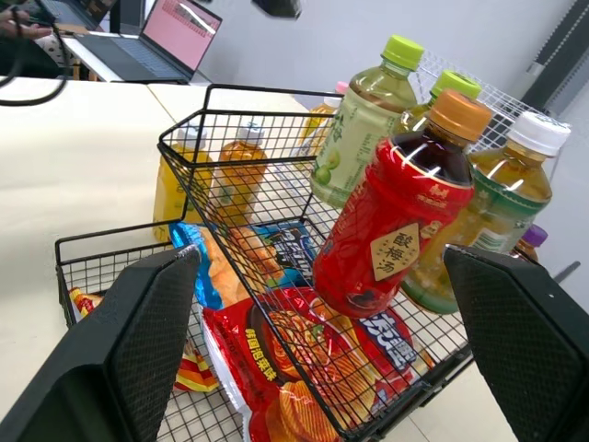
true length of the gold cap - 1.2 in
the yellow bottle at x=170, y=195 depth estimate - 15.9 in
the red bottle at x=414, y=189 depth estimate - 7.3 in
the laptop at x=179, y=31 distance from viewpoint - 43.6 in
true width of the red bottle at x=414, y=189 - 2.0 in
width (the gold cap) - 0.8 in
